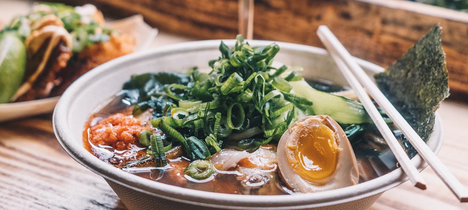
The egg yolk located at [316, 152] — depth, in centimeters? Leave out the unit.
27.6
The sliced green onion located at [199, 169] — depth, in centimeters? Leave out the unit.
28.5
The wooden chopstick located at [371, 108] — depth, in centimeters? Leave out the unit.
30.0
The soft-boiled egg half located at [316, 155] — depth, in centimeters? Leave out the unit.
27.6
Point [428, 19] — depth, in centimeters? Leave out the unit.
43.9
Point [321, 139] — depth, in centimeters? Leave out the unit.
27.6
